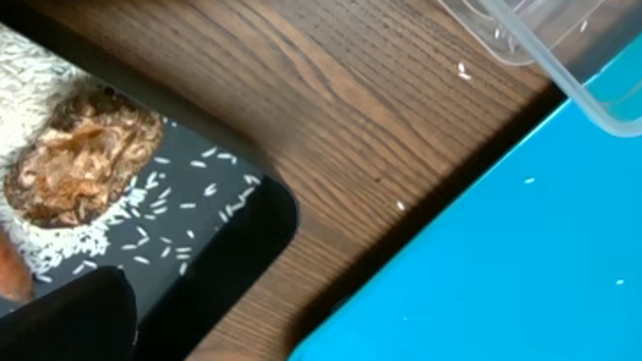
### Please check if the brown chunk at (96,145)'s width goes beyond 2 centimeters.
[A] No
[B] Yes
B

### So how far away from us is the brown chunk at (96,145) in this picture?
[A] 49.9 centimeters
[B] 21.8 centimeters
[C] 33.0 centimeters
B

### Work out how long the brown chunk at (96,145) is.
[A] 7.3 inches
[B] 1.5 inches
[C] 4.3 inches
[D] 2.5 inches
D

